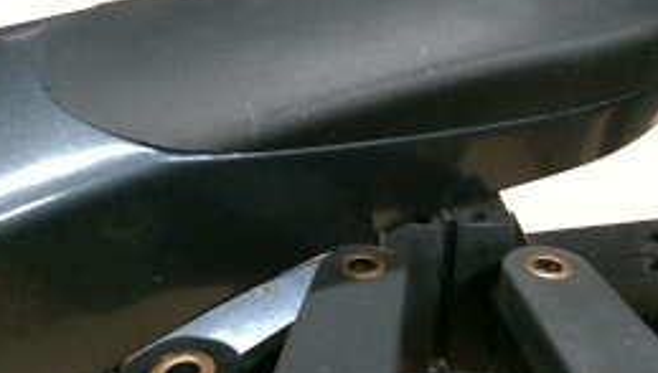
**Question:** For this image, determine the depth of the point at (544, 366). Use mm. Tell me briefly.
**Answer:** 58 mm or so.

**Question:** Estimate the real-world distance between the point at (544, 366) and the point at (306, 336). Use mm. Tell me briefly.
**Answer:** About 26 mm.

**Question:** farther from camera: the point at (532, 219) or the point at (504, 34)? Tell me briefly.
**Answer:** The point at (532, 219) is the farther one.

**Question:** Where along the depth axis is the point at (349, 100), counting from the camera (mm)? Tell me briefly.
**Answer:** Looks like 66 mm.

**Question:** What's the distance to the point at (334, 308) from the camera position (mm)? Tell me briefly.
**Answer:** About 66 mm.

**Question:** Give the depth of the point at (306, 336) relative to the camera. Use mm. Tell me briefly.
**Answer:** It's roughly 61 mm from the lens.

